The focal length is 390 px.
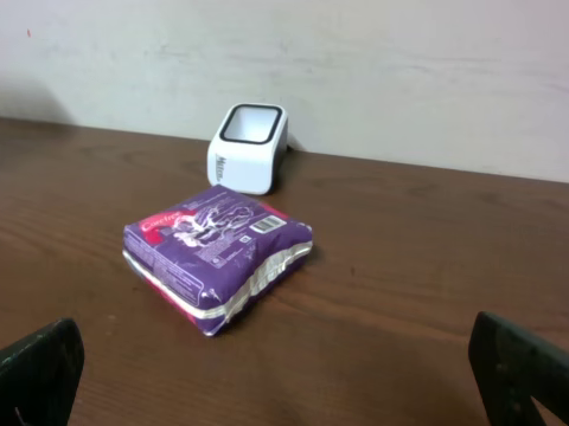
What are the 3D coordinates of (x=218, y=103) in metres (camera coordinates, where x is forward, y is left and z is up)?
(0.626, 0.108, 0.180)

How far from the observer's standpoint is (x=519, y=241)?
1.374ft

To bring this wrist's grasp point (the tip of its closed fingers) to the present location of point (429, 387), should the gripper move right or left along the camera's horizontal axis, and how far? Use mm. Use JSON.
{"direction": "right", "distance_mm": 104}

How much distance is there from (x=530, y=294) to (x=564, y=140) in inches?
10.82

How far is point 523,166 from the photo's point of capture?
54.2 centimetres

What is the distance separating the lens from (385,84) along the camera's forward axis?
539 mm

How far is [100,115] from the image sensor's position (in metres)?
0.707

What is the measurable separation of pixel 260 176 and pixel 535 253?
0.312m

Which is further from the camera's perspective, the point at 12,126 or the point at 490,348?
the point at 12,126

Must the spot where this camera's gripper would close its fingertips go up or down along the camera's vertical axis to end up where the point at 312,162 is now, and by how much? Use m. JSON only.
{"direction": "up", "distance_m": 0.112}

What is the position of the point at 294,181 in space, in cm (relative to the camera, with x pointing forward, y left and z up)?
(53.7, -1.4, 4.4)

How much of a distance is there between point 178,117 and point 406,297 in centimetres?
49.2

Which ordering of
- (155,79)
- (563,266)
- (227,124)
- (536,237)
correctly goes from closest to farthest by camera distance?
(563,266), (536,237), (227,124), (155,79)

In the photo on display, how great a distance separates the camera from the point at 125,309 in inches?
12.80

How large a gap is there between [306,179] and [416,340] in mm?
291

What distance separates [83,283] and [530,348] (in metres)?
0.364

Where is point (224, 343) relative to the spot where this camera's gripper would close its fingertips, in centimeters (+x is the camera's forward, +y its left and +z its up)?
(20.2, 4.3, -6.7)

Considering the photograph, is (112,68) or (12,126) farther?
(12,126)

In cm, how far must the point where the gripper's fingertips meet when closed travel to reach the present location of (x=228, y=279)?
19.4

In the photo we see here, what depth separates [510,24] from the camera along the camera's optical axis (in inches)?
18.32

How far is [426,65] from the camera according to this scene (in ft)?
1.685

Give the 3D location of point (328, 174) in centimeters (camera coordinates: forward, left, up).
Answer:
(55.6, -6.3, 5.5)

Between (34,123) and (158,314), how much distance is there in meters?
0.639

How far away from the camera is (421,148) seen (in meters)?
0.571

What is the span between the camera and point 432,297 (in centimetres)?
34.5

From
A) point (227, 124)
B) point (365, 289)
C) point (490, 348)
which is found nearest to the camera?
point (490, 348)

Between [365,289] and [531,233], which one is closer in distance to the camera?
[365,289]
